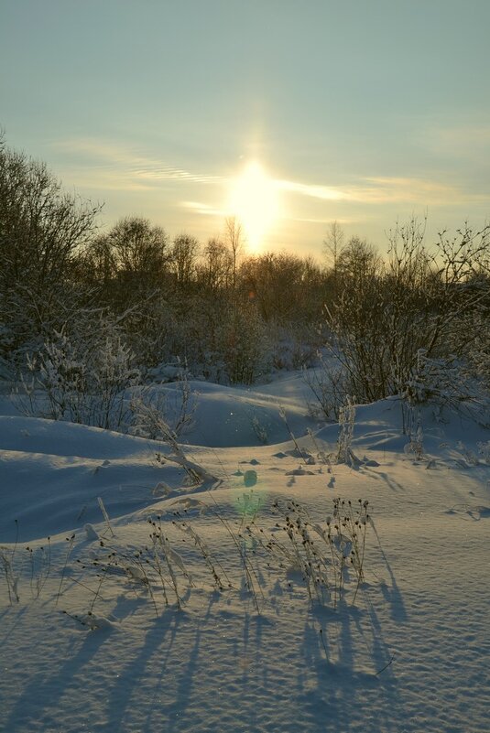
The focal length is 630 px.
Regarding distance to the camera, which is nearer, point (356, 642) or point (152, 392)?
point (356, 642)

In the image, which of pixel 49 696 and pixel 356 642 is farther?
pixel 356 642

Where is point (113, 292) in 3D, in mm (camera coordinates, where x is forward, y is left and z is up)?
(22422, 4680, 2633)

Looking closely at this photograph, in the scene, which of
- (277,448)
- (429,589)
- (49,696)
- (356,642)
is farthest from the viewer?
(277,448)

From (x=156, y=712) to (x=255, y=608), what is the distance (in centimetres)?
64

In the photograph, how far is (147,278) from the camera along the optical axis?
1123 inches

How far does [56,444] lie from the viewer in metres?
5.54

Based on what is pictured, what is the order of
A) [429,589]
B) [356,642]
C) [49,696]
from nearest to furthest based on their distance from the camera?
1. [49,696]
2. [356,642]
3. [429,589]

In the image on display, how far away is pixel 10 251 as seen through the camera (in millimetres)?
13336

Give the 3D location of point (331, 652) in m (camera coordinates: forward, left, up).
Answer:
(1.81, -0.25, -0.82)

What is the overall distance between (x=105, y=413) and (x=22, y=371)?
6779 mm

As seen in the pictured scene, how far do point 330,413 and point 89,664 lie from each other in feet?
23.1

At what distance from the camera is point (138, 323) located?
57.2 ft

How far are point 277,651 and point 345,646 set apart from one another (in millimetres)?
202

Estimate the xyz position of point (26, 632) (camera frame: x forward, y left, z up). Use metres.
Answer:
(1.91, 0.66, -0.81)

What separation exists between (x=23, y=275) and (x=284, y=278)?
25070 millimetres

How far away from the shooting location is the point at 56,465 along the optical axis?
15.0ft

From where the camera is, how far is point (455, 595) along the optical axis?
7.08 ft

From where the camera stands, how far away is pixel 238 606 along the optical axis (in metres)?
2.12

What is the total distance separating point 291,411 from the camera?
368 inches

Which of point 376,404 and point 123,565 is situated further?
point 376,404

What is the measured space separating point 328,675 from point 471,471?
10.4ft

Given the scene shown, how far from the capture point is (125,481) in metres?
4.36
